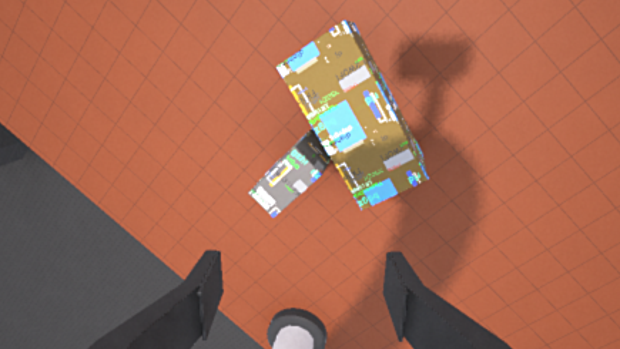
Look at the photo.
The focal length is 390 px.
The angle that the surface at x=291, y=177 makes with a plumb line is 90 deg.
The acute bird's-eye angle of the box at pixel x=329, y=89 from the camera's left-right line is 58 deg.
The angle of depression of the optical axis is 68 deg.
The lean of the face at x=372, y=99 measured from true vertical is 90 deg.
